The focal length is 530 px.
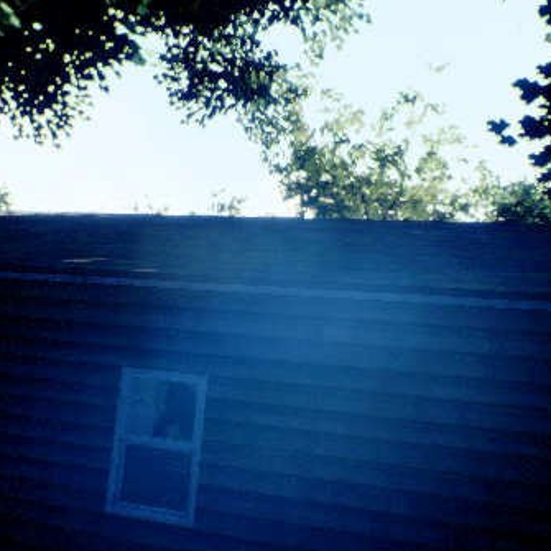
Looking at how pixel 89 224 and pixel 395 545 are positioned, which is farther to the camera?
pixel 89 224

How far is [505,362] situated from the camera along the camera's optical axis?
5.21 meters

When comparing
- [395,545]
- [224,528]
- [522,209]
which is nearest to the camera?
[395,545]

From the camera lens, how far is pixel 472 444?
202 inches

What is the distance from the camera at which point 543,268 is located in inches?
201

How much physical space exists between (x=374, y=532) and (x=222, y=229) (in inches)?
205

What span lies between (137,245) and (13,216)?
6.35 m

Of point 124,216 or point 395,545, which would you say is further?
point 124,216

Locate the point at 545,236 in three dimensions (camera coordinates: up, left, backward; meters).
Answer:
(0.59, -4.10, -8.18)

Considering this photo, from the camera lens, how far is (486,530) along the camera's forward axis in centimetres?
499

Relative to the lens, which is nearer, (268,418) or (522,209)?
(268,418)

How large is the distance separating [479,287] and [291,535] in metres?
3.15

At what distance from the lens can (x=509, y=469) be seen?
504cm

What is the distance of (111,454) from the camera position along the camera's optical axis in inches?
230

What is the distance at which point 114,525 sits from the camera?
18.7 feet

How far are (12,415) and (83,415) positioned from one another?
944 millimetres

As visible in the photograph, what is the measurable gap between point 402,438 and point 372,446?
12.0 inches

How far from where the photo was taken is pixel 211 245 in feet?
21.6

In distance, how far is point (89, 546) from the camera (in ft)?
18.8

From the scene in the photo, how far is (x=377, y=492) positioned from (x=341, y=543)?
2.05ft

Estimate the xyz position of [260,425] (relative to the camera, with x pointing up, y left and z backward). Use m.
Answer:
(-1.60, 0.16, -5.57)

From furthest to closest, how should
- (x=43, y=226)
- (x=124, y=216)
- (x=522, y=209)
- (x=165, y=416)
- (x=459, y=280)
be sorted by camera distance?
1. (x=522, y=209)
2. (x=165, y=416)
3. (x=124, y=216)
4. (x=43, y=226)
5. (x=459, y=280)

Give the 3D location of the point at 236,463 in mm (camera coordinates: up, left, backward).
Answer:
(-2002, 427, -5557)
